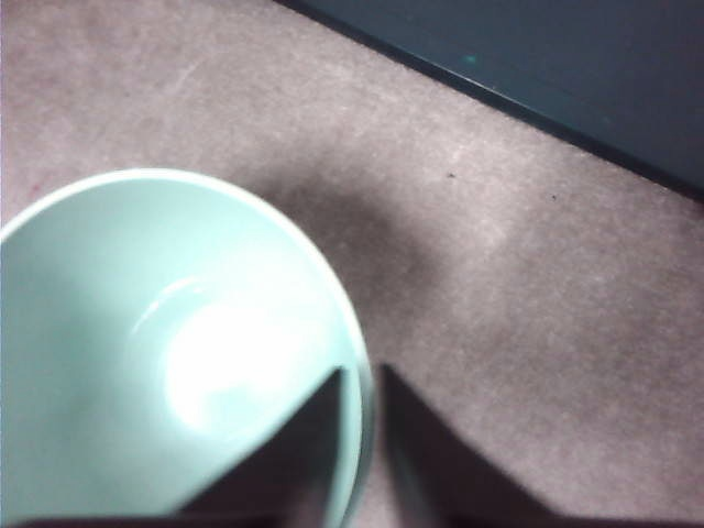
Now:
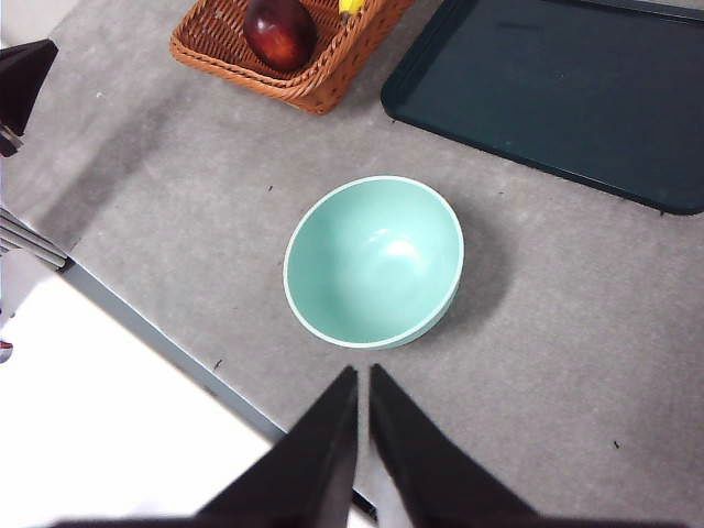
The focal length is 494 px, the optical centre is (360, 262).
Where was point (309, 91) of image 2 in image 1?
out of view
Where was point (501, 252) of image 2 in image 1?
[449, 315]
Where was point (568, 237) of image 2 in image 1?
[587, 290]
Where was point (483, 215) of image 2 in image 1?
[413, 224]
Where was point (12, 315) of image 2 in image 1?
out of view
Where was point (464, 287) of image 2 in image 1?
[374, 389]
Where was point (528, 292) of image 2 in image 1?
[503, 410]
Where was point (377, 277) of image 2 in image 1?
[195, 360]
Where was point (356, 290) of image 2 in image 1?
[151, 390]
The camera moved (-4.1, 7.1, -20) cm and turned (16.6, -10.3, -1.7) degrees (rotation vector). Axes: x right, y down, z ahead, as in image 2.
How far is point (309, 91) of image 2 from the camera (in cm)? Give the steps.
Same point in image 1: out of view, so can't triangulate
Depth ~ 39.0 cm
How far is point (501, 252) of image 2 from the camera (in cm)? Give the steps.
Same point in image 1: (449, 315)
Lens distortion: small
Without the rotation = (449, 315) rotated by (-16.6, 10.3, 1.7) degrees = (553, 481)
Shift in y = 481 - 252 = 229 px
Pixels from centre = 481 - 262 = 219 px
Depth = (focal length * move down - pixels from centre * move ahead) / shift = (494 * 7.1 - 219 * (-20)) / 229 = (3507.4 - (-4380)) / 229 = 7887.4 / 229 = 34.4 cm
